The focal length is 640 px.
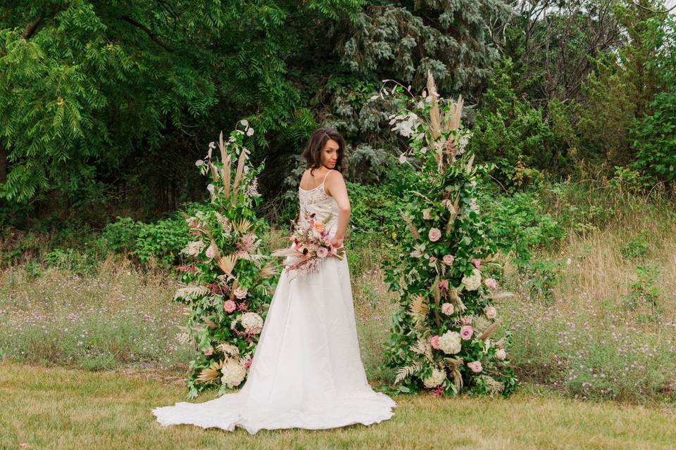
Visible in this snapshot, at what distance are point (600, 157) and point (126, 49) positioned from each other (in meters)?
9.00

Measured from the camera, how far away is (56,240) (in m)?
11.7

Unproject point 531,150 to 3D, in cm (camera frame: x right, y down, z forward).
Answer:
(384, -148, 1268)

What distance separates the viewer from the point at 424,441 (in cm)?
409

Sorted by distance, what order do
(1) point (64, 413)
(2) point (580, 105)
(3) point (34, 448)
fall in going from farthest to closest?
(2) point (580, 105) → (1) point (64, 413) → (3) point (34, 448)

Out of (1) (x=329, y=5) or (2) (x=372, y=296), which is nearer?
(2) (x=372, y=296)

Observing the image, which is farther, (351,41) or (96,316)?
(351,41)

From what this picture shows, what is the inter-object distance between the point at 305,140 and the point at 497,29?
938 cm

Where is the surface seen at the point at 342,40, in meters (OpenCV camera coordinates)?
(0.09, -3.46, 11.95)

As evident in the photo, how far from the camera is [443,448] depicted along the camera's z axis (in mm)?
3986

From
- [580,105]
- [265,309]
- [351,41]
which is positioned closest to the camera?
[265,309]

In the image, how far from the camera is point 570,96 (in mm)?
18188

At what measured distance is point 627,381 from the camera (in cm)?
512

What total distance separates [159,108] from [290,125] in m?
2.30

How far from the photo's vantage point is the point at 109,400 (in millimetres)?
5176

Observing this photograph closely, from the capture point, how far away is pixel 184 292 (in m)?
5.70

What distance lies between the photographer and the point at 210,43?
11.3 meters

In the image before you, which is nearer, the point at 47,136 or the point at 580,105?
the point at 47,136

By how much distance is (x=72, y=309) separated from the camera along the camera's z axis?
780 centimetres

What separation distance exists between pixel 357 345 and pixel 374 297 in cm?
269

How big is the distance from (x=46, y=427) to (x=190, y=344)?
1.93m

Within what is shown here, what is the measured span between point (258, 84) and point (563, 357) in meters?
7.20

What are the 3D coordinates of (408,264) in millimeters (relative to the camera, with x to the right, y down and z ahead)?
(607, 345, 5523)
